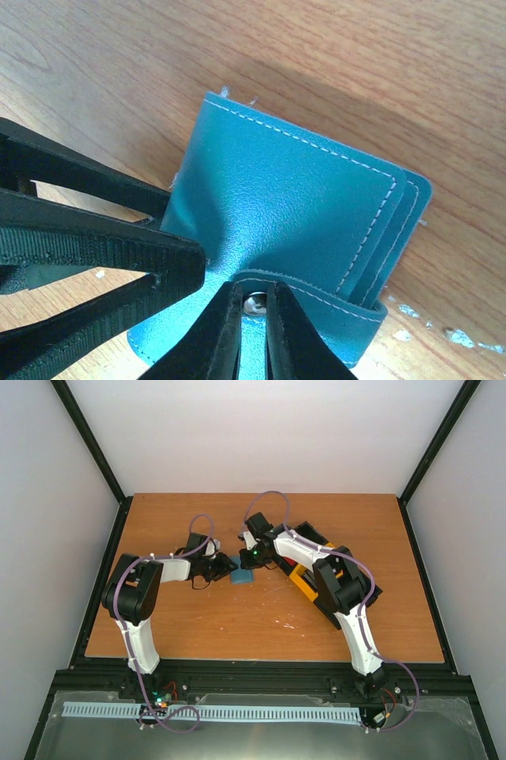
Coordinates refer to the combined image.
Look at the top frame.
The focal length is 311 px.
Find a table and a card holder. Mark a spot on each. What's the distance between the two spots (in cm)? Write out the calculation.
Table: pixel (119, 63), depth ≈ 14.2 cm
Card holder: pixel (277, 197), depth ≈ 9.5 cm
Offset in the image plane ≈ 9.2 cm
Depth offset = 14.2 - 9.5 = 4.7 cm
Total distance = sqrt(offset in the image plane^2 + depth offset^2) = sqrt(9.2^2 + 4.7^2) = 10.3 cm
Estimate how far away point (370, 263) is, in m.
0.093
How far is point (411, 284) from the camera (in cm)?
10.0
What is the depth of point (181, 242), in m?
0.094
